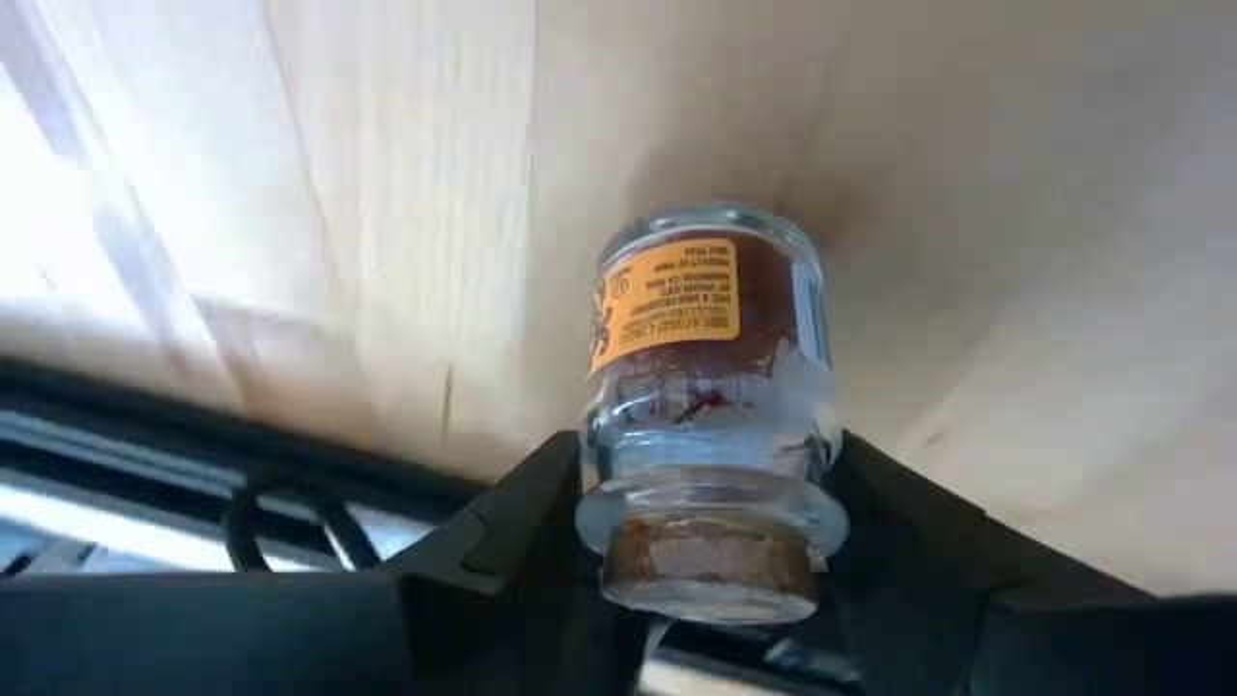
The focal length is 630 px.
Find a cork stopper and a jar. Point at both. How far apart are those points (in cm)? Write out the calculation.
Cork stopper: at (716, 569), depth ≈ 7.5 cm
Jar: at (710, 519), depth ≈ 7.7 cm
Difference across the image ≈ 0.6 cm
Depth difference = 7.7 − 7.5 = 0.2 cm
Distance = √(difference across the image² + depth difference²) = √(0.6² + 0.2²) = 0.6 cm
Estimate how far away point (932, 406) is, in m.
0.140
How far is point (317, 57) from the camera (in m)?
0.108
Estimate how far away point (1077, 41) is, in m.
0.083
